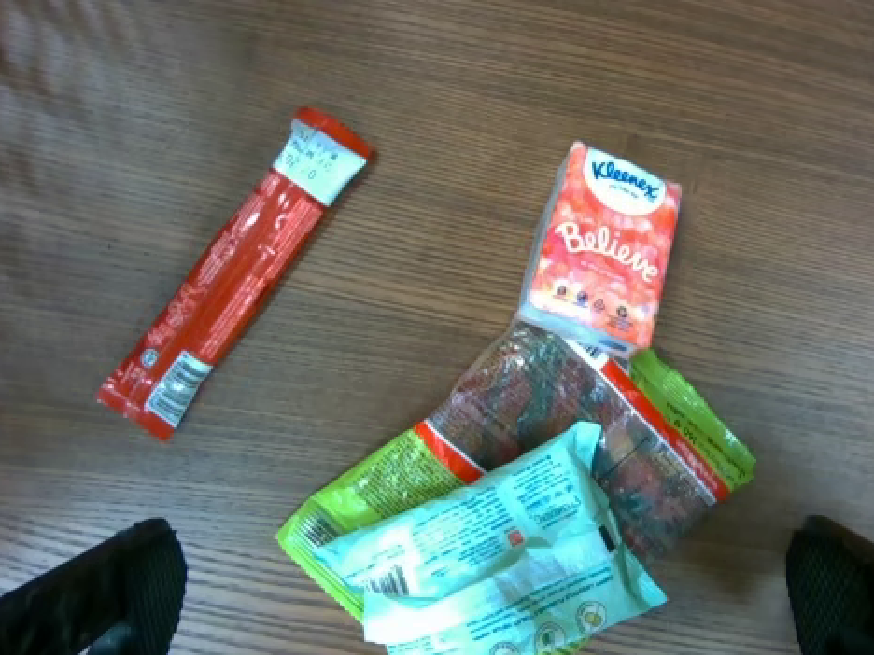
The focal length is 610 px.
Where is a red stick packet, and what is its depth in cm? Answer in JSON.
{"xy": [148, 389], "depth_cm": 25.1}
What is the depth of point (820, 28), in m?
0.276
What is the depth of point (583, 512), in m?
0.234
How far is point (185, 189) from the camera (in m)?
0.251
